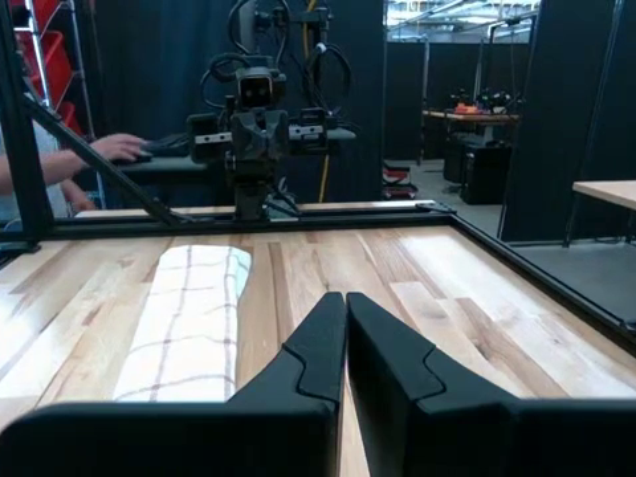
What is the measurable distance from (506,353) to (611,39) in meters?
2.894

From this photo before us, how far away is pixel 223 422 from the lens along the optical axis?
3.4 centimetres

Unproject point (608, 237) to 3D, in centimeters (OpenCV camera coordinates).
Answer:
(207.9, -0.5, 309.9)

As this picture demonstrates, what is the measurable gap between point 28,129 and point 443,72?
4212 mm

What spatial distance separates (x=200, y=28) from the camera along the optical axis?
2.166 meters

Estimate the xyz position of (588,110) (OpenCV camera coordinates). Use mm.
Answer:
(1666, -787, 2665)

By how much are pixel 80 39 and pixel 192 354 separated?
2323 millimetres

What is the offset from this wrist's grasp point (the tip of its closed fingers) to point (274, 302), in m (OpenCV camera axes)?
(-0.060, 0.058, 0.408)

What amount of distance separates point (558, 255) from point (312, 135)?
2.913 m

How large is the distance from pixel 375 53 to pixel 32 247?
6.190 feet

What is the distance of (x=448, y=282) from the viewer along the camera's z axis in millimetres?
572

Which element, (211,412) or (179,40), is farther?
(179,40)

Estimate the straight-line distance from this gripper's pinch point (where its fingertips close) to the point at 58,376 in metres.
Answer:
0.376

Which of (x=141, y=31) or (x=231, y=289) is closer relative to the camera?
(x=231, y=289)

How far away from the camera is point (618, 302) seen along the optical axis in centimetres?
229.6

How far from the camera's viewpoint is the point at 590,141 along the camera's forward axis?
2.736m

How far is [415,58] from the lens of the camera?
13.659 feet

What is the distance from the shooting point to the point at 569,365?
402 millimetres

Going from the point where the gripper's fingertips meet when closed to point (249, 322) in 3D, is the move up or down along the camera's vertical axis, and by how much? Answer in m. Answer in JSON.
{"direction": "down", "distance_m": 0.074}

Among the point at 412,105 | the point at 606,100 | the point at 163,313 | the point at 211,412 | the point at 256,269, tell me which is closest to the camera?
the point at 211,412

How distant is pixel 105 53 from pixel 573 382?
8.106 ft

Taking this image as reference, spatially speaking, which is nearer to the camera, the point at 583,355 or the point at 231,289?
the point at 583,355

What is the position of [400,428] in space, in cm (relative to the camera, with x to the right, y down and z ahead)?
(1.3, 2.9, 6.5)

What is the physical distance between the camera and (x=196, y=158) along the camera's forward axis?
0.571 meters

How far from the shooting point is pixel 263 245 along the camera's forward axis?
0.700 metres

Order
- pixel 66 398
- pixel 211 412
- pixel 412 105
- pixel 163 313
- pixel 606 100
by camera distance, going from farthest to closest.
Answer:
pixel 412 105, pixel 606 100, pixel 163 313, pixel 66 398, pixel 211 412

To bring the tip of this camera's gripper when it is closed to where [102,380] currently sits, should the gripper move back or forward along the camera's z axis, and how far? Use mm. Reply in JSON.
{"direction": "forward", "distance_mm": 265}
